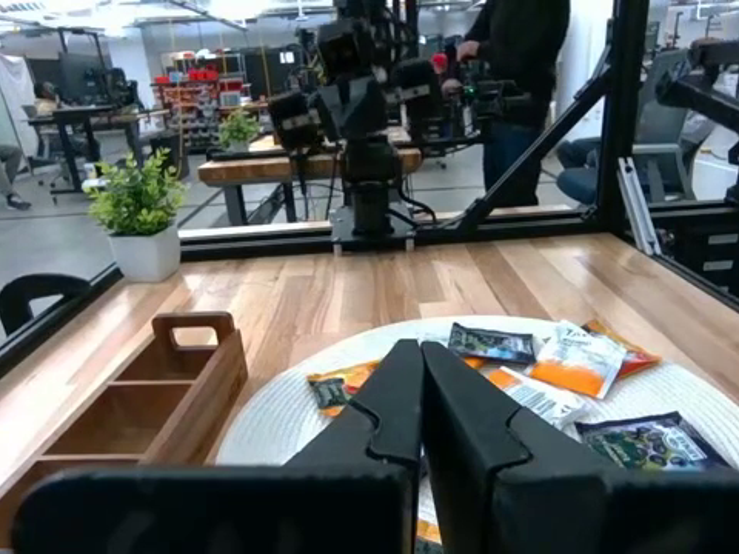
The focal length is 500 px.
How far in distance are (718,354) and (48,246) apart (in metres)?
4.025

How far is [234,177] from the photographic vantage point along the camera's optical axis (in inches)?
60.43

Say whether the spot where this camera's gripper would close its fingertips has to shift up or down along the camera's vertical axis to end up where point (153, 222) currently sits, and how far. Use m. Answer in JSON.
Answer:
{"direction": "up", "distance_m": 0.093}

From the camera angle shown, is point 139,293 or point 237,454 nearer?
point 237,454

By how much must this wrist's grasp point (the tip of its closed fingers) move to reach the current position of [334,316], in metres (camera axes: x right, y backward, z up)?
(-0.052, -0.456, -0.024)

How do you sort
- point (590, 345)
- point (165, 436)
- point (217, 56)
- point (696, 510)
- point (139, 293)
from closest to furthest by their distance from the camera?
point (696, 510)
point (165, 436)
point (590, 345)
point (139, 293)
point (217, 56)

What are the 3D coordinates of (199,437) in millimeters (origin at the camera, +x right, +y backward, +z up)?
(-123, -362, -117)

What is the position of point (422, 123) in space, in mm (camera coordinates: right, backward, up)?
(60, -562, 173)

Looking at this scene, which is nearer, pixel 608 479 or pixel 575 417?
pixel 608 479

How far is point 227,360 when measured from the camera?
419 millimetres

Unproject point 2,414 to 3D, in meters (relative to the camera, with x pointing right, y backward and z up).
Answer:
(-0.320, -0.438, -0.120)

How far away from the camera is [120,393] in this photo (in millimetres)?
370

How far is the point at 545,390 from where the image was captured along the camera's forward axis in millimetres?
382

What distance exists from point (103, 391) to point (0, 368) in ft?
0.726

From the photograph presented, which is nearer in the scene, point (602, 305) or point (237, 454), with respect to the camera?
point (237, 454)

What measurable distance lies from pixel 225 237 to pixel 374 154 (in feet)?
0.944

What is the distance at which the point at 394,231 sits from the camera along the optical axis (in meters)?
0.756

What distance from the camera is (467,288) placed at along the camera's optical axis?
0.608 metres

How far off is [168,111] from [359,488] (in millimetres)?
4543

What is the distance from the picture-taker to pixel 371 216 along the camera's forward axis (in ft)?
2.421

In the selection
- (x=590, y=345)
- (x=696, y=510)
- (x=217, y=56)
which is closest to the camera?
(x=696, y=510)

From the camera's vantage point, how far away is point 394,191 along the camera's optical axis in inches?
30.92

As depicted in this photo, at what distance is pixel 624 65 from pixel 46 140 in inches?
192.08

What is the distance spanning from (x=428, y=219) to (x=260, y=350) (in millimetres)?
390

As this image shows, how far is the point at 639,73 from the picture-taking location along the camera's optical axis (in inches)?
27.96

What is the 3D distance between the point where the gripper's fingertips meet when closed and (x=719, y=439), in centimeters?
31.4

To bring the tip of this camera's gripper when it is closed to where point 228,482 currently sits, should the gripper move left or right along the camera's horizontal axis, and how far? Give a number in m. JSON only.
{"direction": "left", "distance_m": 0.023}
